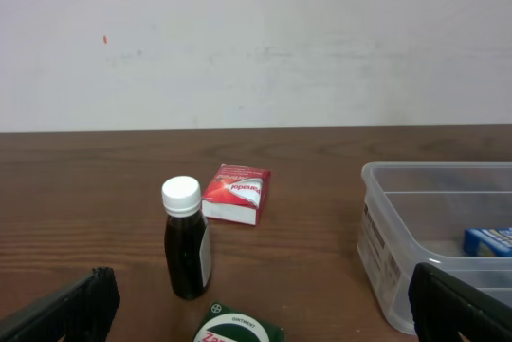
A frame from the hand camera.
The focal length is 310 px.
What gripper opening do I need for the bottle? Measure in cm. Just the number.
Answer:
3.9
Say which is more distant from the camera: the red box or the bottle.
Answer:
red box
